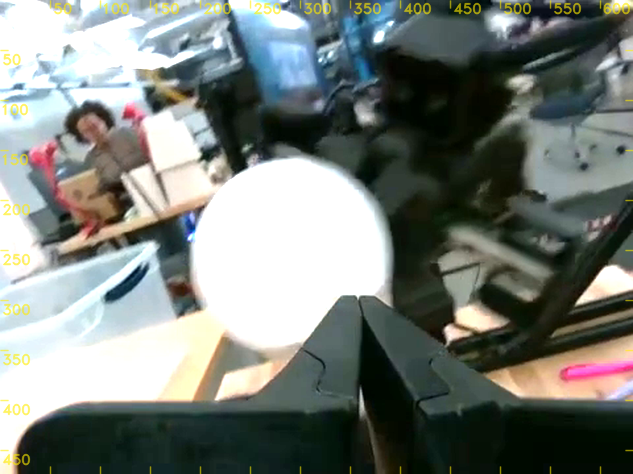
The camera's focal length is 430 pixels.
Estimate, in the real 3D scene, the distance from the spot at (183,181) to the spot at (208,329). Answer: 1.45 meters
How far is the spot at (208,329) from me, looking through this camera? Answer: 1.04 meters
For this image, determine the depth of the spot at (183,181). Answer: 2.31 meters
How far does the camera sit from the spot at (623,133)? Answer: 3.84 meters
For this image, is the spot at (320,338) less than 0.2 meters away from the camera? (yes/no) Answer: Yes
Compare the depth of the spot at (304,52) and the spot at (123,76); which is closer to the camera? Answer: The spot at (304,52)
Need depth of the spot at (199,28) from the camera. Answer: 5.14 meters
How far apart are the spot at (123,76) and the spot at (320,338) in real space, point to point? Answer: 5.80 meters
